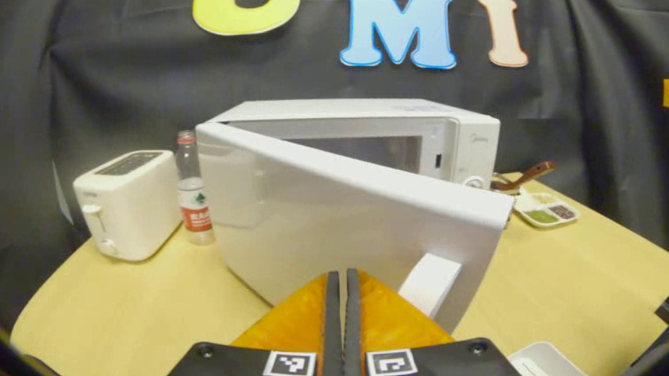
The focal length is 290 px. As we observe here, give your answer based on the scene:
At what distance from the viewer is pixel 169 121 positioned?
0.668 meters

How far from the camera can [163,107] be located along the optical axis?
0.646m

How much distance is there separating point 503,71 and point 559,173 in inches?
21.06

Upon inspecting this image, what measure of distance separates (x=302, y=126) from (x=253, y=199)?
0.150 metres

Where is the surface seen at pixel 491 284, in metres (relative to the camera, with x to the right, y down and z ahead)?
(0.254, 0.193, 0.397)

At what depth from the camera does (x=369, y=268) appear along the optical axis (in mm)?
184

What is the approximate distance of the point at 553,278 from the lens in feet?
1.216

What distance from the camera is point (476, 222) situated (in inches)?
4.93

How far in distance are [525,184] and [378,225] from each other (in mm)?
807

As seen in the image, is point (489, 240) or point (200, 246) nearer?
point (489, 240)

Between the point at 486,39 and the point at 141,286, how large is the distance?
1.181 metres

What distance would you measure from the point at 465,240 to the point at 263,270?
24.8cm

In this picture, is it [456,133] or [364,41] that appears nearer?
[456,133]

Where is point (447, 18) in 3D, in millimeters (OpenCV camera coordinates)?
(365, -599, 695)

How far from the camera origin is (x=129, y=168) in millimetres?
430

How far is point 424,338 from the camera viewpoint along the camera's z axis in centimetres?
8.8

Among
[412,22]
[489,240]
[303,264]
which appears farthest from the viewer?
[412,22]

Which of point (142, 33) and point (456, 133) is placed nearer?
point (456, 133)

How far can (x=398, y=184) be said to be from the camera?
15.7 centimetres

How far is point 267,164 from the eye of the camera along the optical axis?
22.4 cm

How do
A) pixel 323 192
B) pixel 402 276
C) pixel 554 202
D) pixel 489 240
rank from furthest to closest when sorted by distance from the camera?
1. pixel 554 202
2. pixel 323 192
3. pixel 402 276
4. pixel 489 240

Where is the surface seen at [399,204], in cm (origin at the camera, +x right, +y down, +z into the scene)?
(3.5, 1.1, 15.1)

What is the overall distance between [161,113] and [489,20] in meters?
1.108
